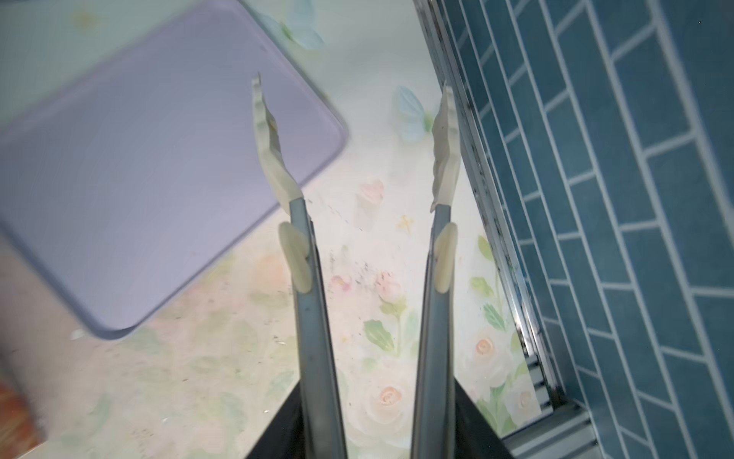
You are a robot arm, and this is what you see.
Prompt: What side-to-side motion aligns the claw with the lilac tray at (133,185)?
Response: For the lilac tray: 295 mm left.

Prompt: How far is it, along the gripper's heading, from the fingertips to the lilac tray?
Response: 257 mm in the pointing direction.

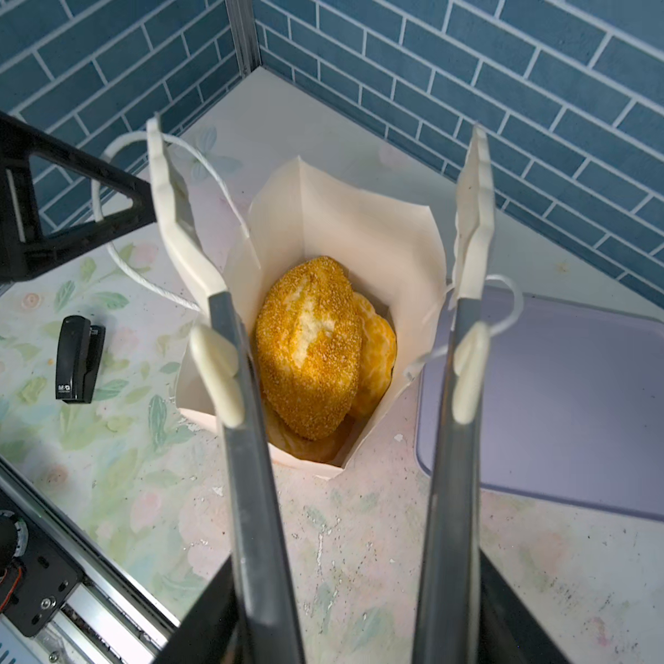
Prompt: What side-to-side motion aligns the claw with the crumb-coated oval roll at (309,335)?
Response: For the crumb-coated oval roll at (309,335): 30 mm left.

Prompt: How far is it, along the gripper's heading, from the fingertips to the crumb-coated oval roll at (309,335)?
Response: 221 mm in the pointing direction.

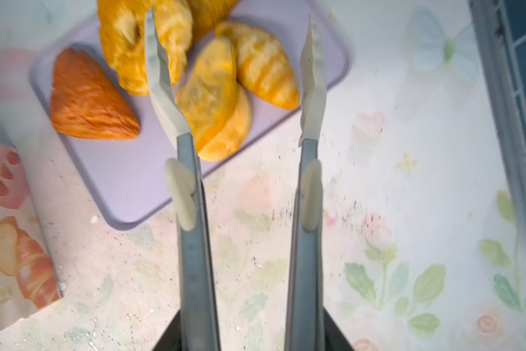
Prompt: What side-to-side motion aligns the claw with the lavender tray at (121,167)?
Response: For the lavender tray: 168 mm left.

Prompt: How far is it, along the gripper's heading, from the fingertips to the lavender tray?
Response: 259 mm in the pointing direction.

